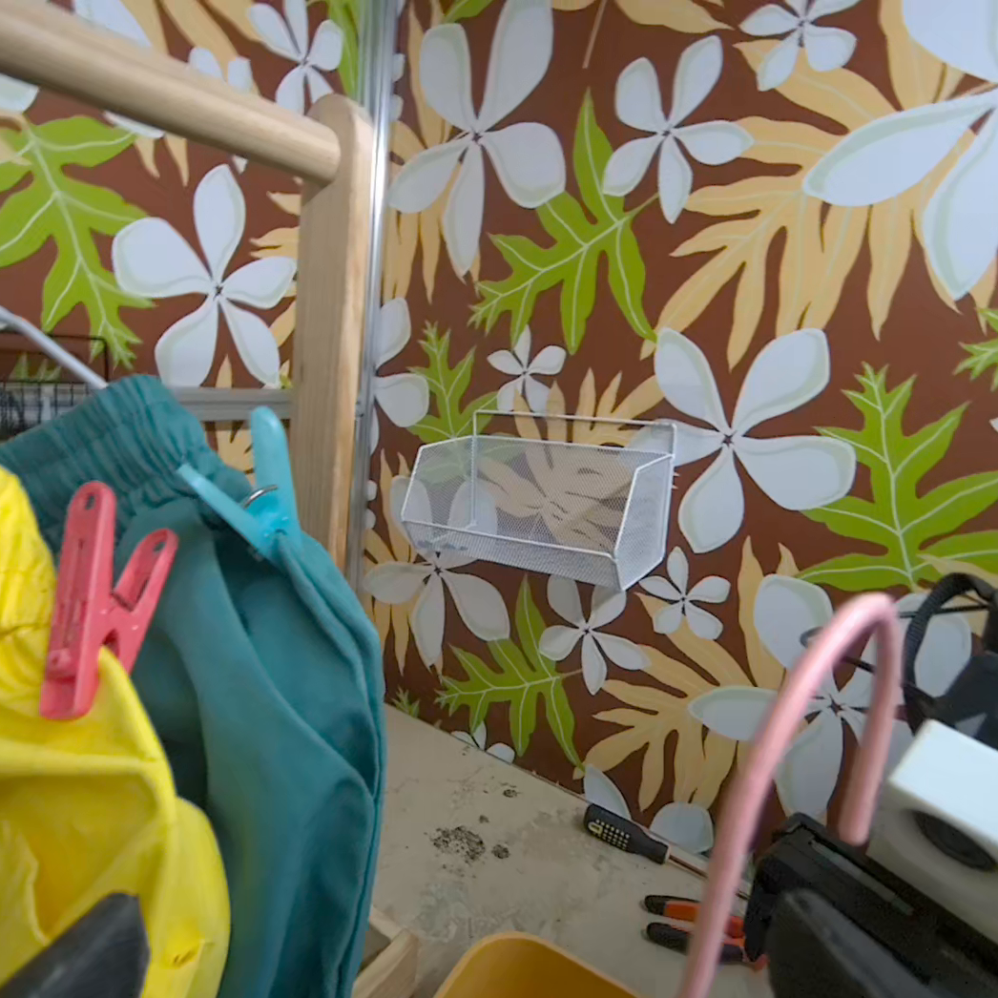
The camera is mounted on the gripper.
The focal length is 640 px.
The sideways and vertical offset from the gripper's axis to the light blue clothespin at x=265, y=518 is 2.4 inches to the left and 0.5 inches up.
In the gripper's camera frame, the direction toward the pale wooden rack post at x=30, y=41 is up.
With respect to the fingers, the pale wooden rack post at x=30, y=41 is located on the left.
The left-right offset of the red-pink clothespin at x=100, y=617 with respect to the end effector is 3.6 inches to the left.
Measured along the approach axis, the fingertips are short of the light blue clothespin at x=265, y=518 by 4.6 inches.
